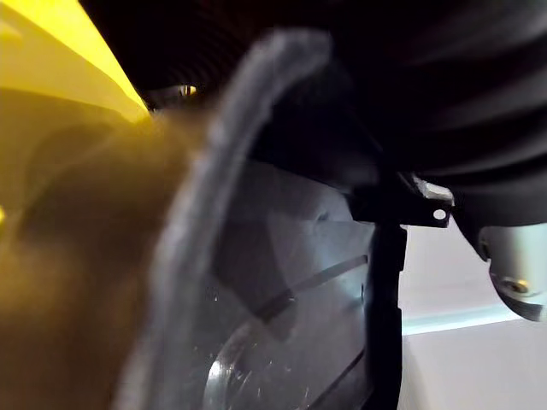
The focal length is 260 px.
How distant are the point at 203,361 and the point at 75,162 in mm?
56

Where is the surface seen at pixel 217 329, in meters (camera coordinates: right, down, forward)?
(-0.015, 0.028, 0.063)

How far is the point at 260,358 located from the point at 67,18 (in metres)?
0.095

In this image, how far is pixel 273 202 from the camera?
0.076m

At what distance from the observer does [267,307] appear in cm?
7.3

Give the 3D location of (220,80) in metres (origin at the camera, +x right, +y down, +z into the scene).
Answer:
(-0.015, -0.034, 0.067)

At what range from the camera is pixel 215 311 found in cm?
6.4

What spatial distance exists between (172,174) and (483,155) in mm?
75

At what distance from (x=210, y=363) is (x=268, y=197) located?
0.044m

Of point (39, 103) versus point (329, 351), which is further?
point (329, 351)

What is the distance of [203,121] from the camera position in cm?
6.5

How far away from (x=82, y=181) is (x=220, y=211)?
0.033 m

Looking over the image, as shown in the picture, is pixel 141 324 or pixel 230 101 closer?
pixel 230 101

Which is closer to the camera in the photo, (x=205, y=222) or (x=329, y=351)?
(x=205, y=222)

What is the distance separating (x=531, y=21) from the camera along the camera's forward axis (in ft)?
0.226

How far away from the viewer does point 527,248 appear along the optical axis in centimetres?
14.8

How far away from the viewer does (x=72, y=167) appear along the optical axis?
0.203 ft

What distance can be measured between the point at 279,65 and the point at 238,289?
0.057 m

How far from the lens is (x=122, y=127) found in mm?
65

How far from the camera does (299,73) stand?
0.063m

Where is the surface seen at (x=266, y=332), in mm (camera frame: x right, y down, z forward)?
(-4, 33, 72)
